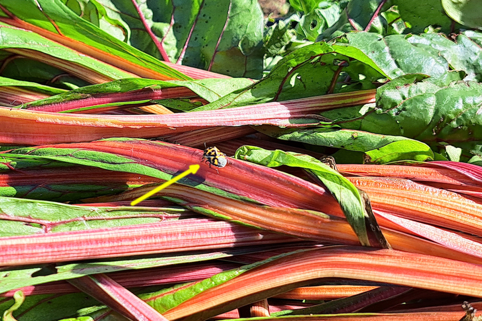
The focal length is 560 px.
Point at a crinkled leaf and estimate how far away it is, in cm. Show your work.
Location: (143, 91)
Opposite edges: (23, 106), (251, 82)
Span in pixels = sqrt((251 - 23)^2 + (106 - 82)^2) = 229 px
Actual span: about 9.4 cm
Distance from the camera = focal length * actual span / span in pixels = 560 * 9.4 / 229 = 23.0 cm
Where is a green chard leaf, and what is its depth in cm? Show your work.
Location: (358, 143)
Opposite edges: (258, 129), (433, 155)
Span in pixels = sqrt((433 - 258)^2 + (155 - 129)^2) = 177 px
Actual span: about 6.7 cm
Distance from the camera = focal length * actual span / span in pixels = 560 * 6.7 / 177 = 21.2 cm
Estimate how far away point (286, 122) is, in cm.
21.8
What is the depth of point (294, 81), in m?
0.23
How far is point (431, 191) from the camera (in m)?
0.20
